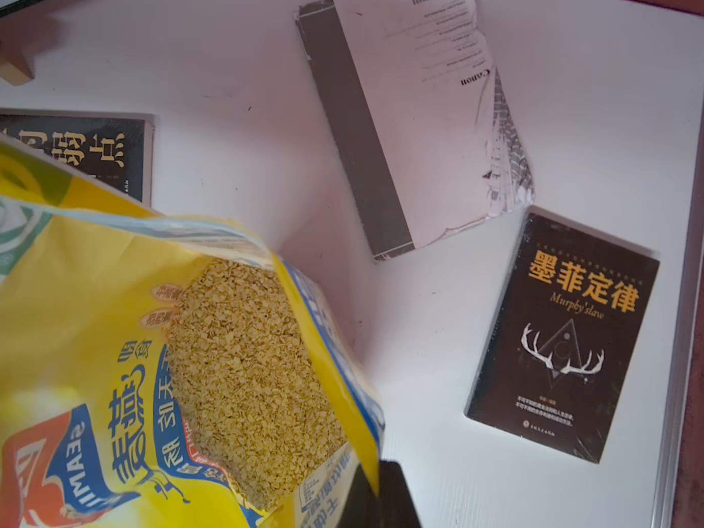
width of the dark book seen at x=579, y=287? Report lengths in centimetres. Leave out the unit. 14.6
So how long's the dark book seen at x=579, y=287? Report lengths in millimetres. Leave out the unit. 209
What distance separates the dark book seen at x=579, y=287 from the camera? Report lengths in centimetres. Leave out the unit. 35.7
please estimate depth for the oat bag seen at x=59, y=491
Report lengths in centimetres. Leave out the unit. 15.2
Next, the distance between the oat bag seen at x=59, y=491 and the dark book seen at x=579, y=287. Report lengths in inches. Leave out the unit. 16.4
